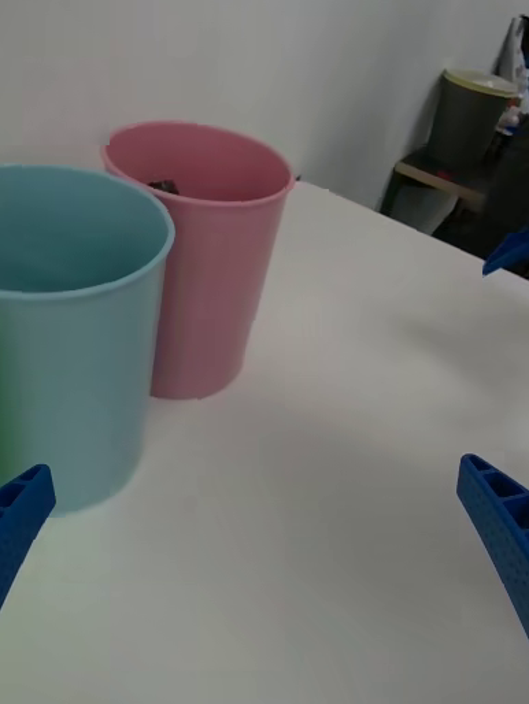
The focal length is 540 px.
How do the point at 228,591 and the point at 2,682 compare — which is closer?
the point at 2,682

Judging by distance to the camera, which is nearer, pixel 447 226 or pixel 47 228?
pixel 47 228

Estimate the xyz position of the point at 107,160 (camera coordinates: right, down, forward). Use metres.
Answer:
(-0.124, -0.151, 0.416)

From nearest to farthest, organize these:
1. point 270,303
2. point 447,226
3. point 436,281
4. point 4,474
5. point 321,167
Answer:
point 4,474
point 270,303
point 436,281
point 321,167
point 447,226

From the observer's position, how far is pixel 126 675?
0.358m

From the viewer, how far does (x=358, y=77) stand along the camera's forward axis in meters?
1.007

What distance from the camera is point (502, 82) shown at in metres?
1.499

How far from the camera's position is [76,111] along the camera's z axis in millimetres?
505

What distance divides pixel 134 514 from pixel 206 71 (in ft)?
1.675

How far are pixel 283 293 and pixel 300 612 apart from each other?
0.411 metres

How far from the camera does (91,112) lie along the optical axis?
52.2 centimetres

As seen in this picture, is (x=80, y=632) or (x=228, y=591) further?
(x=228, y=591)

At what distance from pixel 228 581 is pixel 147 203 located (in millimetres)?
290

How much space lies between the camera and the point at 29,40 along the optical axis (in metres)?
0.428

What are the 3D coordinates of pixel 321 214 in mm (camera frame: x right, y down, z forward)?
(98, -237, 914)

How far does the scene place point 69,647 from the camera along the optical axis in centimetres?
36.5

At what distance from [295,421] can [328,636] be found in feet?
0.674

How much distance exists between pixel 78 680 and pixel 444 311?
612 mm

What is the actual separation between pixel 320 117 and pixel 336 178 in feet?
0.785

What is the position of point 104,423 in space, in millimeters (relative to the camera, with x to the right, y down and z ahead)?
(-111, 50, 378)

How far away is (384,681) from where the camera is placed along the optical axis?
0.385 metres

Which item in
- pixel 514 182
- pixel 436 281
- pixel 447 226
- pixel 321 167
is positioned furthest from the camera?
pixel 447 226

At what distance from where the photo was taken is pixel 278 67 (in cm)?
75.8
